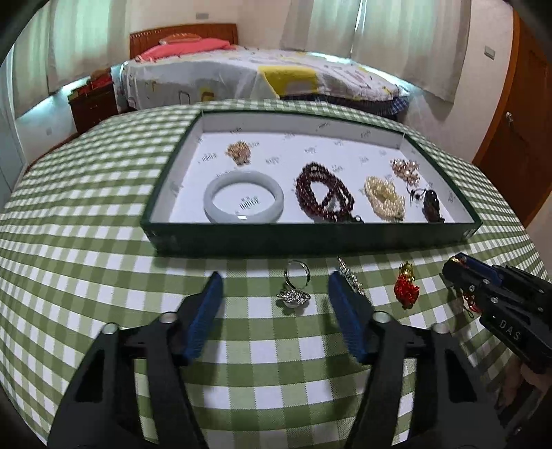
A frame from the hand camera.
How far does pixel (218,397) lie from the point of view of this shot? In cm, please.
Around 8.3 centimetres.
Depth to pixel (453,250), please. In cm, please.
Roughly 17.1 centimetres.
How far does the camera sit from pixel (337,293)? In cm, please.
Maybe 9.9 centimetres.
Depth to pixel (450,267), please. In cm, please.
Its depth is about 13.7 centimetres.
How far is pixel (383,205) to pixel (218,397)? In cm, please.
It comes to 21.0 centimetres.
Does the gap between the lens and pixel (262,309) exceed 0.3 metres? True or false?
false
